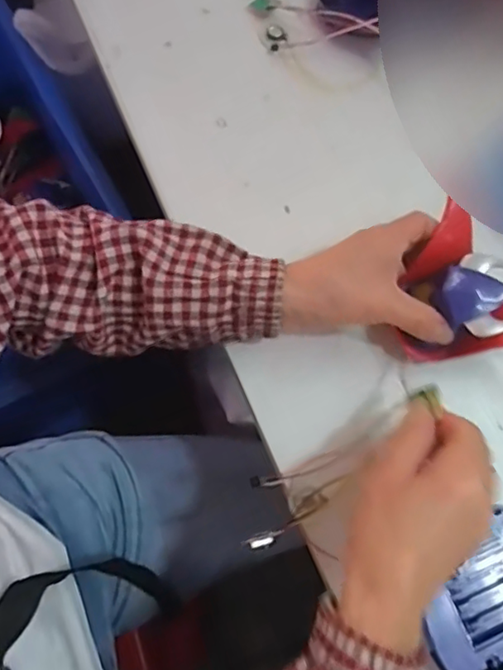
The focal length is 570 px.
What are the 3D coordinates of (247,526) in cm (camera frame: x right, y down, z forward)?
(-0.2, 18.4, 58.4)

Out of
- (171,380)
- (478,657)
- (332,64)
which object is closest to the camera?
(478,657)

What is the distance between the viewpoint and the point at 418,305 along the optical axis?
0.377 metres

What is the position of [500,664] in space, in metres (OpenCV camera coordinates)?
(0.154, 0.201, 0.364)

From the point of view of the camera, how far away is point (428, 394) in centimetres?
36.1

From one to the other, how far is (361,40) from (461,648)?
0.473 m

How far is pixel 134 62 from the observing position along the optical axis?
50.3cm

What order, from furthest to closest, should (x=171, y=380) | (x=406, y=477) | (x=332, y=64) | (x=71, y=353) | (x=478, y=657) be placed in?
(x=171, y=380)
(x=71, y=353)
(x=332, y=64)
(x=478, y=657)
(x=406, y=477)

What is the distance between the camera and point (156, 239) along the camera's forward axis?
359mm

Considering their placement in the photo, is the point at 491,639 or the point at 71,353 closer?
the point at 491,639

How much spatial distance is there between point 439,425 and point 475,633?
143mm

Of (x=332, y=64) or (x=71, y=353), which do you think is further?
(x=71, y=353)

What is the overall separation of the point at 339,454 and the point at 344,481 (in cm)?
1.7

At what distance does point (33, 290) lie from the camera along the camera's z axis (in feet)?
1.159

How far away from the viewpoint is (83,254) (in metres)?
0.356

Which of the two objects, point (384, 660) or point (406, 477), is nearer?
point (384, 660)

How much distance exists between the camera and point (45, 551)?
0.458 meters

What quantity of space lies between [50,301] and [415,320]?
0.765 ft

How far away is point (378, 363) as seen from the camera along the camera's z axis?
0.429 m

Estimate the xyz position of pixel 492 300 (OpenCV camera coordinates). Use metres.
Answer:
(0.162, -0.024, 0.369)

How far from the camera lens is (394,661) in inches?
11.05

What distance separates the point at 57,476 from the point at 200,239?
0.933 feet

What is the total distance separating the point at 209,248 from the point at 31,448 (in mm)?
301
